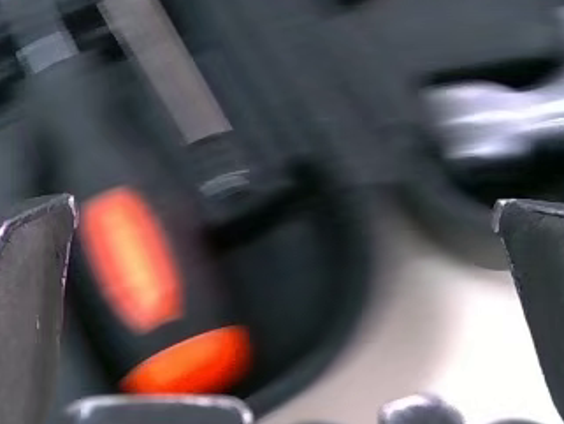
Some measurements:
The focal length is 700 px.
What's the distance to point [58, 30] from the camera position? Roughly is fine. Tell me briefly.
The camera sees point [58, 30] at a depth of 17 cm.

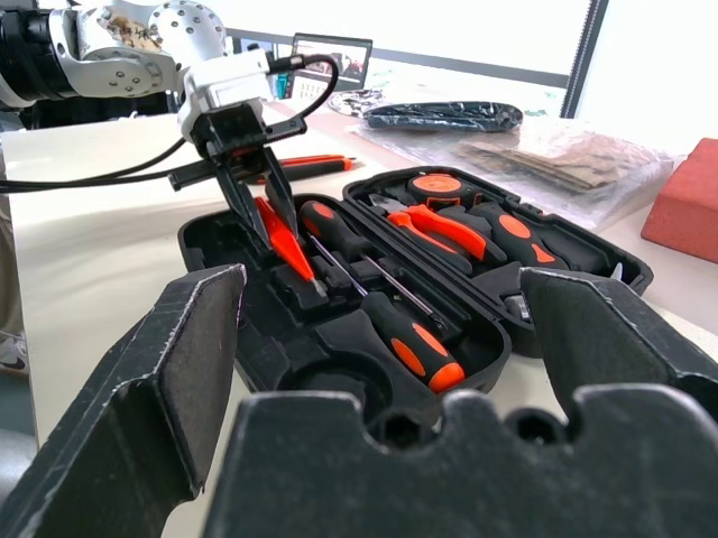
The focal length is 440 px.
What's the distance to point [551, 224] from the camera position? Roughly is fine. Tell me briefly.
The camera sees point [551, 224] at a depth of 38 cm.

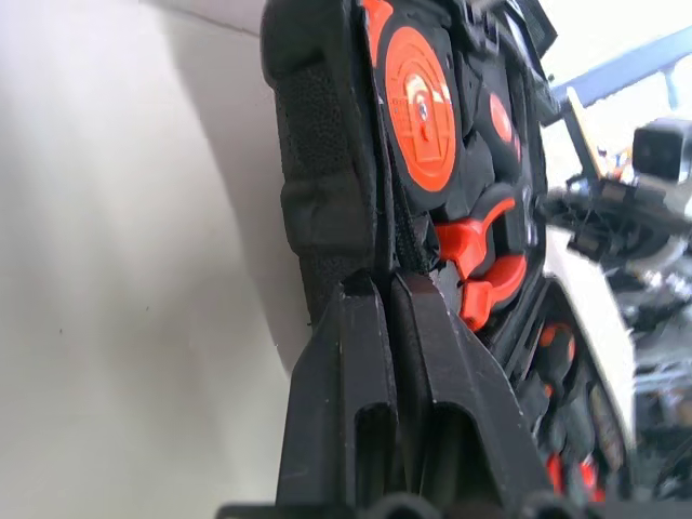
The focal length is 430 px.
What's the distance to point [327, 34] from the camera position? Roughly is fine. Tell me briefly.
The camera sees point [327, 34] at a depth of 9 cm.

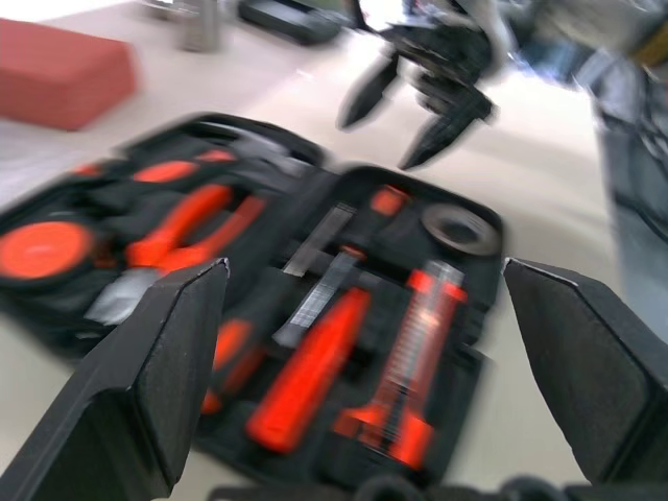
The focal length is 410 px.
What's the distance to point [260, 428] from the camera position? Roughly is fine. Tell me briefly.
The camera sees point [260, 428] at a depth of 18 cm.

